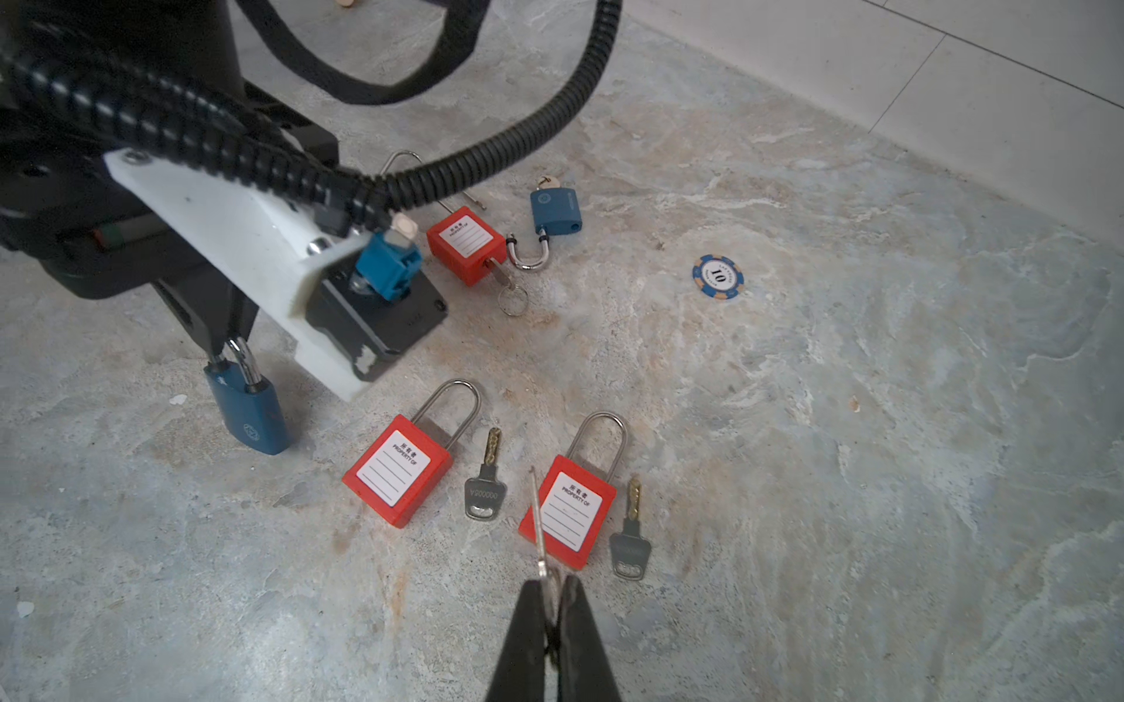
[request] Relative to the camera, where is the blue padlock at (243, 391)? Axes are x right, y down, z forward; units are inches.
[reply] (-5.9, 0.2, 7.9)
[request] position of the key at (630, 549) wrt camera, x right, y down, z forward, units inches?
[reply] (2.0, 3.6, 8.8)
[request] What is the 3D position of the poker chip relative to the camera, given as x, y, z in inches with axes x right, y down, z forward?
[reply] (5.5, -3.0, 12.3)
